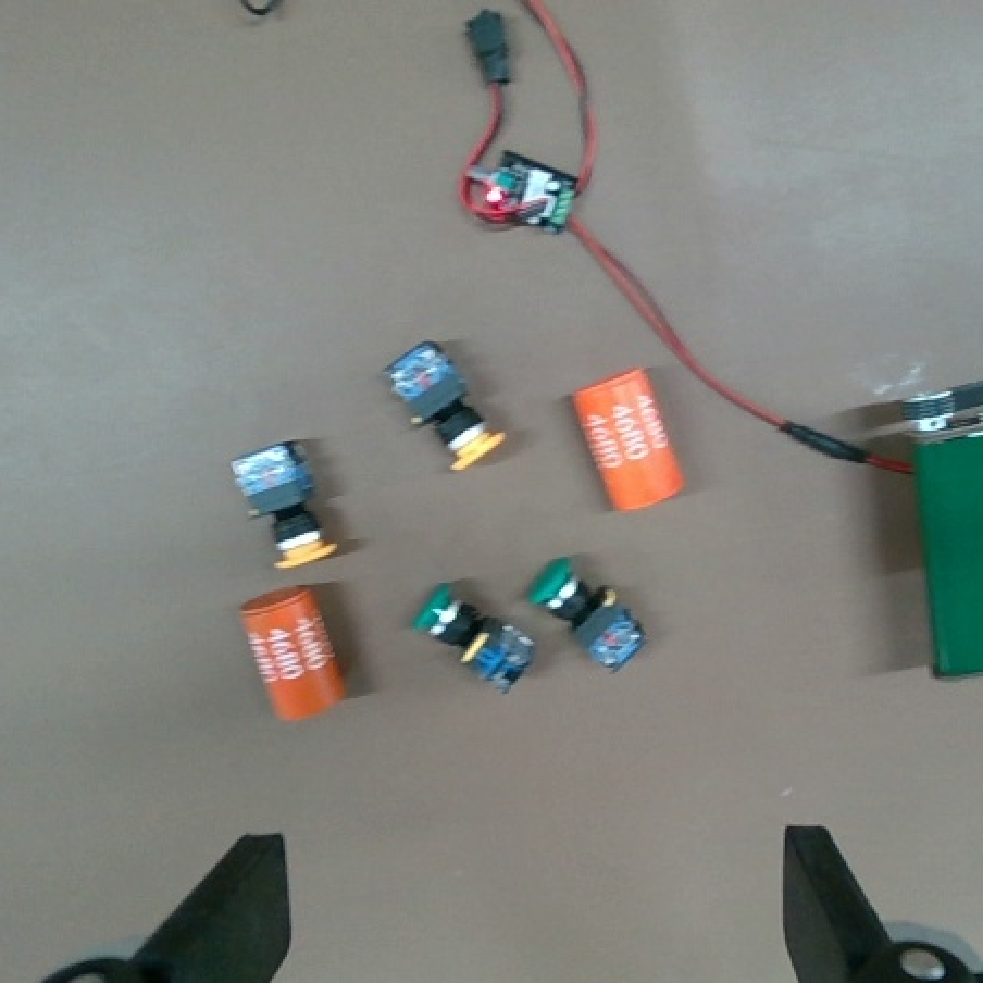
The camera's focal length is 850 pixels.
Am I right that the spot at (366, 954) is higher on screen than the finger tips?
No.

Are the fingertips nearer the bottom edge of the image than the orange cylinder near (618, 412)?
Yes.

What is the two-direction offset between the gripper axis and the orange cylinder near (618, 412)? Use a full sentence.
To line the gripper up with the orange cylinder near (618, 412) in its own frame, it should move 1 inch right and 4 inches up.

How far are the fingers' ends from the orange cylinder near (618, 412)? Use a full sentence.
Measured at the fingertips, my distance to the orange cylinder near (618, 412) is 15 inches.

